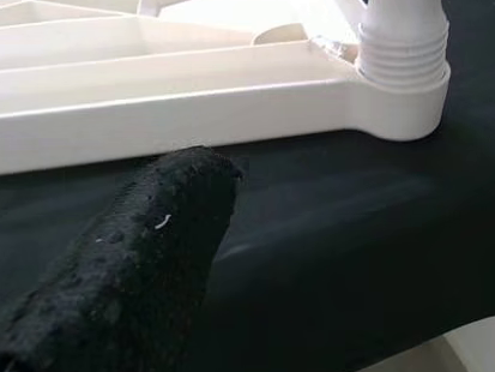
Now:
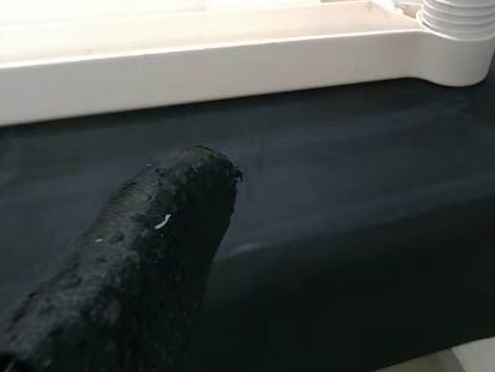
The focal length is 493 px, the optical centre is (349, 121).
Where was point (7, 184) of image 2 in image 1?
out of view
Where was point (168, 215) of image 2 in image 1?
on the gripper
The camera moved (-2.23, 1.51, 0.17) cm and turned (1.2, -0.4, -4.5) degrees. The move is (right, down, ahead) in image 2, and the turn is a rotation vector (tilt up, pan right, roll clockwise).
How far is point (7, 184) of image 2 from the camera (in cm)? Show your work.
Same point in image 1: out of view, so can't triangulate
Depth by eye ≈ 21.9 cm
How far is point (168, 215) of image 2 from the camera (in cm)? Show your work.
Same point in image 1: it moves with the camera, so can't triangulate
Depth by eye ≈ 7.1 cm
